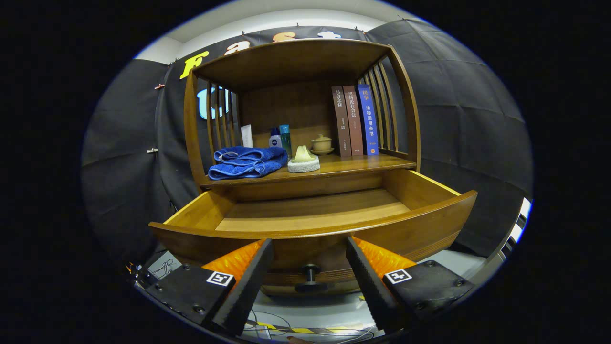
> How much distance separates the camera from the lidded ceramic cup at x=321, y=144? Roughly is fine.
0.53 meters
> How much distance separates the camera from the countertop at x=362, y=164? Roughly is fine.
0.34 meters
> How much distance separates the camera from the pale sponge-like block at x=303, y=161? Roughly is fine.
0.33 meters
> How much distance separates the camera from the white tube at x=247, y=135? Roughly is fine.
0.54 meters
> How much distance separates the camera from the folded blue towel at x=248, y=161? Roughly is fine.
0.36 meters
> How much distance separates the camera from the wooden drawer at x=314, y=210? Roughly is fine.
0.37 meters
